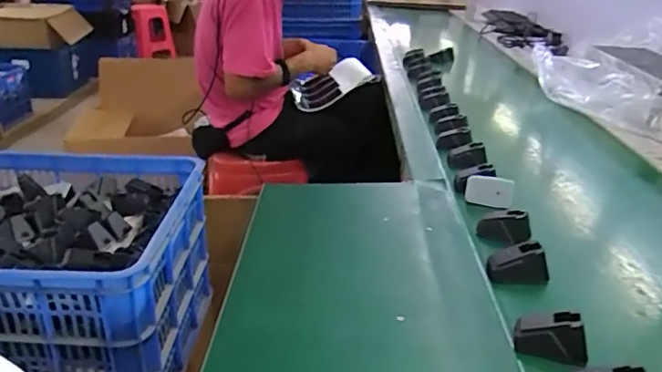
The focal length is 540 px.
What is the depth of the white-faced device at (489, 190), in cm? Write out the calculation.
Edge pixels: (465, 187), (513, 195)
Physical span ~ 7.4 cm
Span in the image = sqrt((513 - 465)**2 + (195 - 187)**2) = 49 px
Distance from the camera = focal length * physical span / span in the image = 540 * 7.4 / 49 = 81.6 cm
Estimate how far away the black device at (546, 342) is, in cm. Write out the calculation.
Edge pixels: (513, 338), (585, 338)
Physical span ~ 7.1 cm
Span in the image = 585 - 513 = 72 px
Distance from the camera = focal length * physical span / span in the image = 540 * 7.1 / 72 = 53.2 cm
